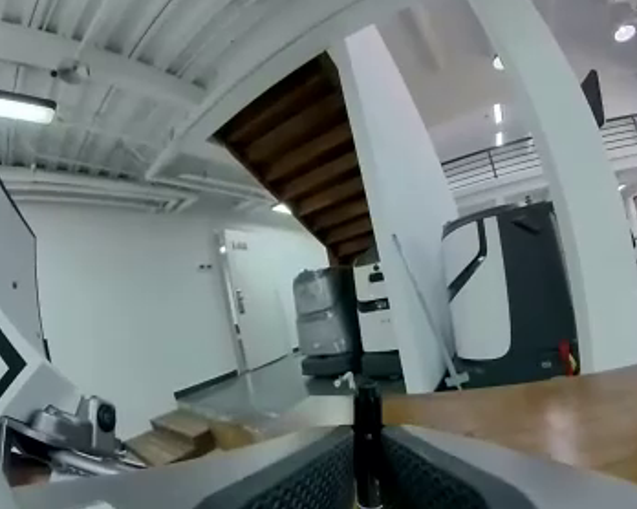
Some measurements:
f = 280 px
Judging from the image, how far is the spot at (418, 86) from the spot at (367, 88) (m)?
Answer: 4.50 m
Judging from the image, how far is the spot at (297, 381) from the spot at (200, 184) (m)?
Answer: 2.33 m
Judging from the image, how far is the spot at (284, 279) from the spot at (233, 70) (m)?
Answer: 3.10 m
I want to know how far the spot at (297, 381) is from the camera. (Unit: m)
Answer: 2.61 m
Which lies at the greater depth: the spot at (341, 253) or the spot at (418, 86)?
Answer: the spot at (418, 86)
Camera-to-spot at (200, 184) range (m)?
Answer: 3.00 m
